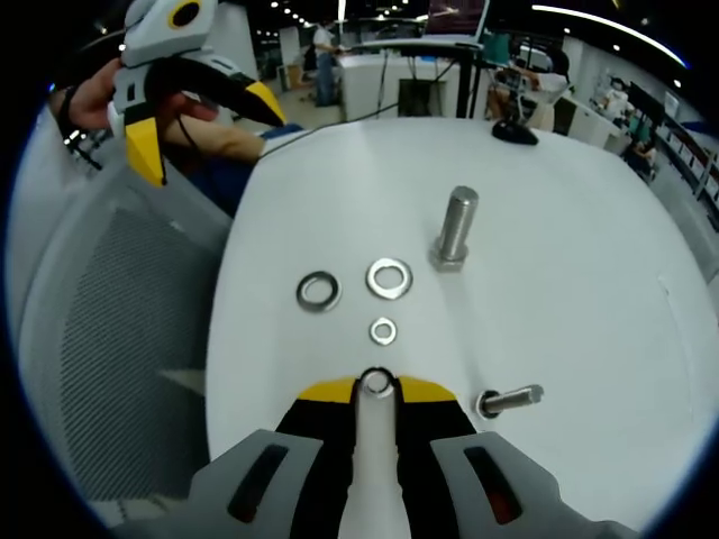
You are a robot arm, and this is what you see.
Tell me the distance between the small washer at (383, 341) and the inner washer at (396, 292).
I'd say 0.039 metres.
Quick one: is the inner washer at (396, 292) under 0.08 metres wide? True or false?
true
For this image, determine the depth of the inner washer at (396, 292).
It's roughly 0.176 metres from the lens.
